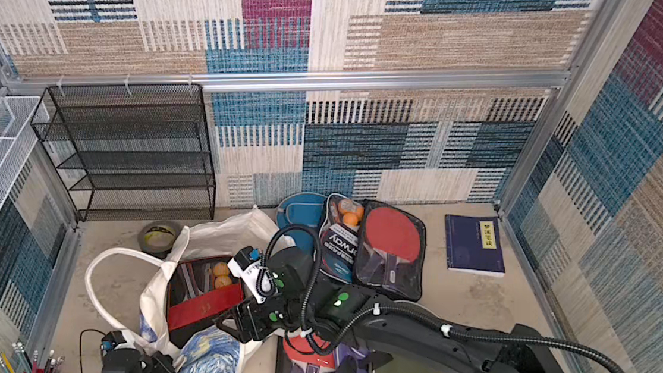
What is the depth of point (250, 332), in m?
0.724
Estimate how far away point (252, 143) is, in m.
1.116
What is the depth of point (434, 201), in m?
1.274
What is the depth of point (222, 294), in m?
1.013
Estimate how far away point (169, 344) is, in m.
0.911
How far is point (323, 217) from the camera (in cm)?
111.9
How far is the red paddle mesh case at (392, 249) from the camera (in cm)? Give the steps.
Physical size ~ 17.4 cm
Edges: (358, 244), (426, 254)
Size in the image = sqrt((426 - 358)**2 + (254 - 244)**2) = 69 px
Focal length ~ 450 px
Depth = focal length * physical size / size in the image = 450 * 17.4 / 69 = 113.5 cm
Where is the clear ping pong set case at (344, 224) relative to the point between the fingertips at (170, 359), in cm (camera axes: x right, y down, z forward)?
38.3, -28.5, 22.0
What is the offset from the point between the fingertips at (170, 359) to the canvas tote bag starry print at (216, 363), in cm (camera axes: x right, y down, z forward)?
9.9, -0.6, -5.9
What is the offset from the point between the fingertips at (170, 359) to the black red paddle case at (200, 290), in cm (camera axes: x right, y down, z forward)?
3.8, -13.0, 12.6
